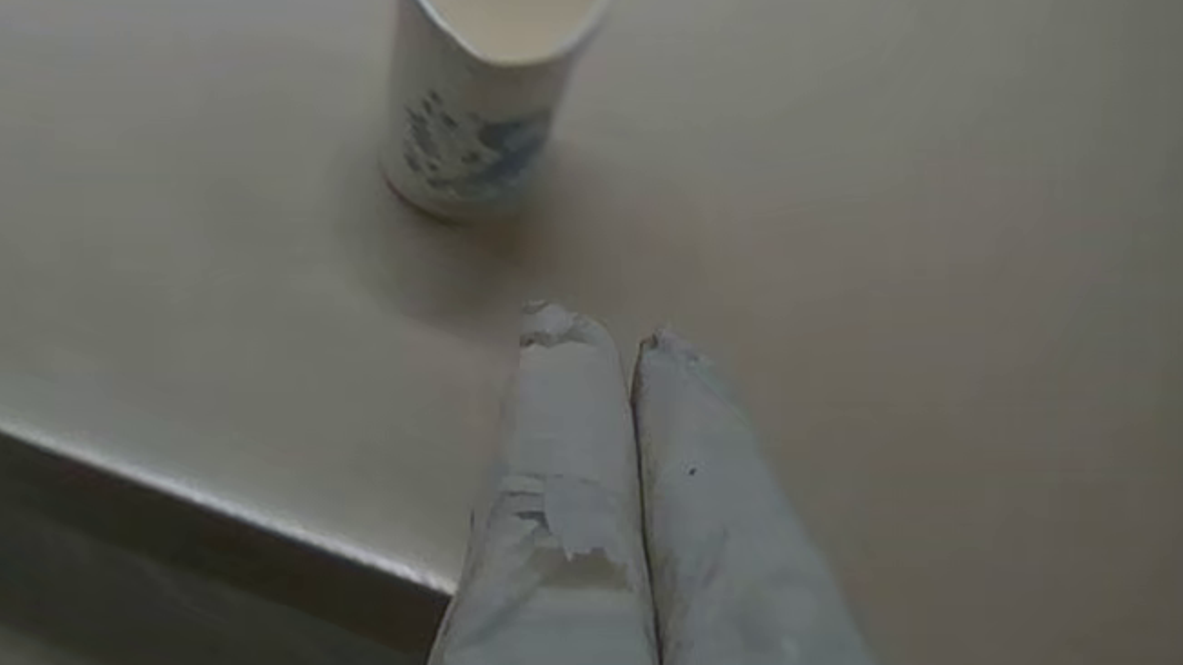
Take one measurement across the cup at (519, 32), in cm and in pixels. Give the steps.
Real size ~ 5.4 cm
Edge pixels: (394, 23), (593, 38)
Size in the image = sqrt((593 - 394)**2 + (38 - 23)**2) = 200 px
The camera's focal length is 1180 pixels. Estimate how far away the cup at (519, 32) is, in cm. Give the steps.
Depth = focal length * real size / size in the image = 1180 * 5.4 / 200 = 31.9 cm
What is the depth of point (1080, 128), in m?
0.469
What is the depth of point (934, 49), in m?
0.472
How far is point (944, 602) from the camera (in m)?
0.358
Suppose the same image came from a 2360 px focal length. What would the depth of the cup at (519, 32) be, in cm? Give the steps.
Depth = focal length * real size / size in the image = 2360 * 5.4 / 200 = 63.7 cm
